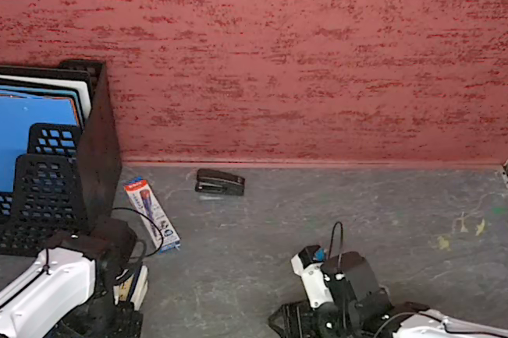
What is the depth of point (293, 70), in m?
1.07
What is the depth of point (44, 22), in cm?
100.0
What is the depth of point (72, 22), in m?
1.00
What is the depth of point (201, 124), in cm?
117.6
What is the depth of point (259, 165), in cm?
125.8
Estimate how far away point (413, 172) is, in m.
1.24
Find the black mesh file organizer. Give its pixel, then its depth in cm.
(70, 174), 88.2 cm
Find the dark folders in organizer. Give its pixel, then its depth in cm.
(1, 77), 92.6 cm
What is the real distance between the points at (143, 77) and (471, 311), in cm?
74.6
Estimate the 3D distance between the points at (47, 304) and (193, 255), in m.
0.53
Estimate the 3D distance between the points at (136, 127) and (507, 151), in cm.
81.0
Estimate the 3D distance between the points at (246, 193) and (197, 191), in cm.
10.4
